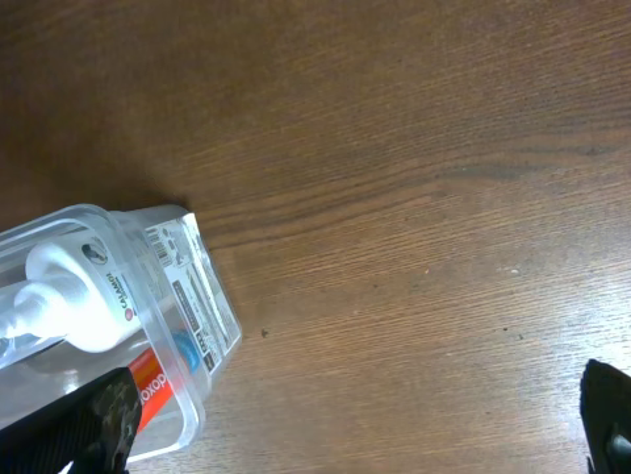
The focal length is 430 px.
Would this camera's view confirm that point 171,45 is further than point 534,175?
Yes

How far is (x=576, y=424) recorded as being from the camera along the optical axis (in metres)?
0.086

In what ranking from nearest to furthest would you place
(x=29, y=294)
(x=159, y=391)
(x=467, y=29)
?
1. (x=29, y=294)
2. (x=159, y=391)
3. (x=467, y=29)

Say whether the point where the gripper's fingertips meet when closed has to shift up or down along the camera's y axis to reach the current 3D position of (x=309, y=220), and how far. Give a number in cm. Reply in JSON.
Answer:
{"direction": "up", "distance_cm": 4.5}

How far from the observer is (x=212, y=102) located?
0.925 feet

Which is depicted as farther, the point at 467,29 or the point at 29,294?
the point at 467,29

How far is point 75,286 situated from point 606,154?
11.66 inches

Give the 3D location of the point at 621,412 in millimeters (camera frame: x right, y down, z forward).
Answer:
(54, 31, 72)

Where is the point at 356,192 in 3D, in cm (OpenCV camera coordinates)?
(2.7, -2.9, 27.5)

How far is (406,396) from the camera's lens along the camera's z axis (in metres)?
0.298

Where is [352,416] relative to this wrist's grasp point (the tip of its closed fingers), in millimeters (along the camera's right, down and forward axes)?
(22, 96, 214)

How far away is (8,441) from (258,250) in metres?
0.232

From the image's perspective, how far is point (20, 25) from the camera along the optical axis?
0.297 m

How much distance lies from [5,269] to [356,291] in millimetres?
198

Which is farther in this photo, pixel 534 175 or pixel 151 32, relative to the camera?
pixel 151 32

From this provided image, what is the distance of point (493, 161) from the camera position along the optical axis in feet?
0.837

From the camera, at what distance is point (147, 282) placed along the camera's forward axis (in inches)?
8.43

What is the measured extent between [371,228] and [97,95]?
20.5 centimetres

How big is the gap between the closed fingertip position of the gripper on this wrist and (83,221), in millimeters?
159

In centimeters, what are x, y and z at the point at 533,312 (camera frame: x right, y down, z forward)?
(14.2, 4.9, 26.9)

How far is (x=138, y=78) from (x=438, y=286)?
24.1 cm

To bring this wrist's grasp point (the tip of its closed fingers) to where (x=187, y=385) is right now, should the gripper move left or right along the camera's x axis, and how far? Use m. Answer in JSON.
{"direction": "left", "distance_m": 0.069}

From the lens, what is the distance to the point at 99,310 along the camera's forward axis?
0.697 ft

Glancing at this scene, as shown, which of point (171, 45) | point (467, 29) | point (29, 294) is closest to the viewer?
point (29, 294)

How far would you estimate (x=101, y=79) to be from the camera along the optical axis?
293mm

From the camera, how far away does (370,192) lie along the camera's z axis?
0.274 meters

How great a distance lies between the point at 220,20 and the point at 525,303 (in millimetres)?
266
